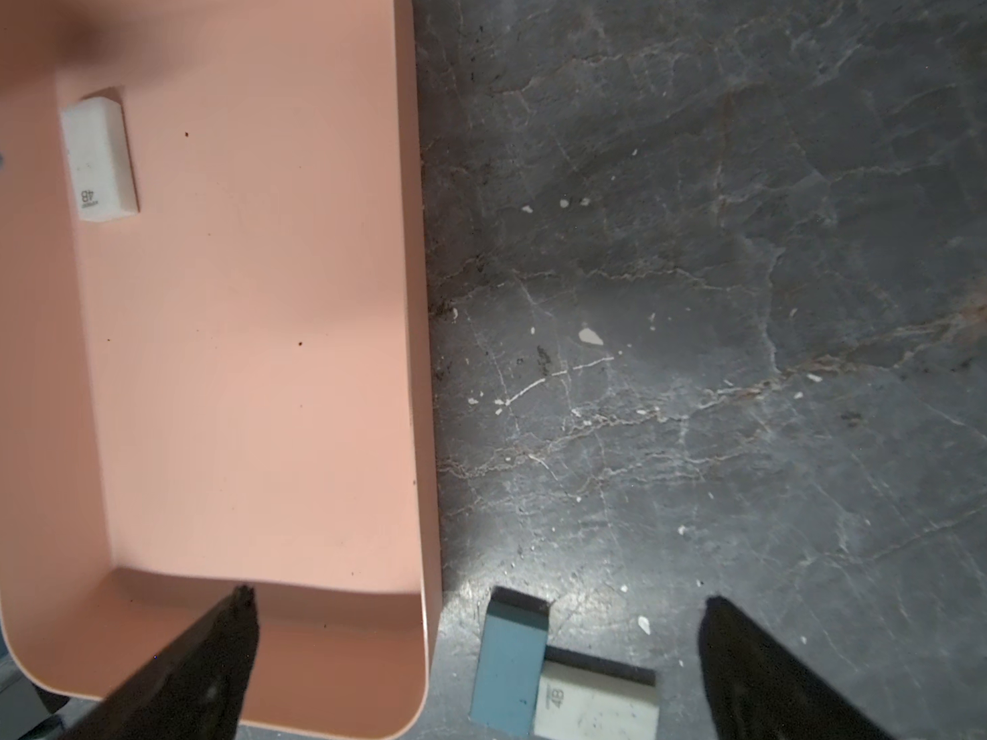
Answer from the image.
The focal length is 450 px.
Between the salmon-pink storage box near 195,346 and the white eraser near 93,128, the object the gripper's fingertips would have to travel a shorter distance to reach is the salmon-pink storage box.
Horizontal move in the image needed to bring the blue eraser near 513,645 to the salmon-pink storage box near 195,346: left.
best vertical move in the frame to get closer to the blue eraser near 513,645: down
